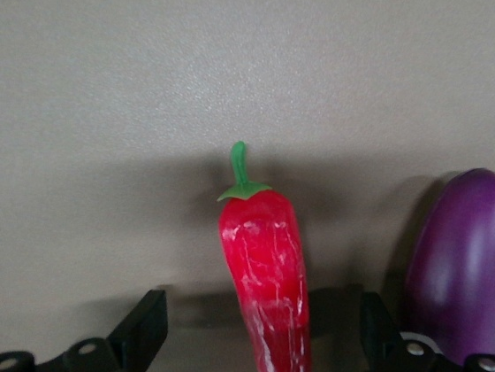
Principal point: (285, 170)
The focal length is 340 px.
To reach the purple eggplant, what x, y, z offset in millimeters should be added to the fingertip position? Axes are the camera's: x right, y down, z forward. Answer: (76, -26, -37)
With x right, y down, z forward as the camera axes, give the position of the red chili pepper relative to the gripper's fingertips in millimeters. Answer: (1, -38, -41)
